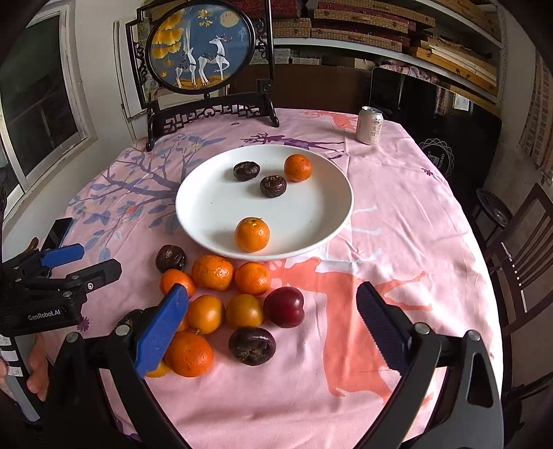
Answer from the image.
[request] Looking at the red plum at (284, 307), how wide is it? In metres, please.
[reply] 0.037 m.
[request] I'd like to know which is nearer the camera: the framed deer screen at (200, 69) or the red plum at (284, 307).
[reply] The red plum.
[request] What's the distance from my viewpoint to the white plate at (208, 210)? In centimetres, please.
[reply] 30.2 cm.
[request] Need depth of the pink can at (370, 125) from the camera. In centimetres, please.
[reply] 43.3 cm.
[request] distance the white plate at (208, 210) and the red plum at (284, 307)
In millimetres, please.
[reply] 188 mm.
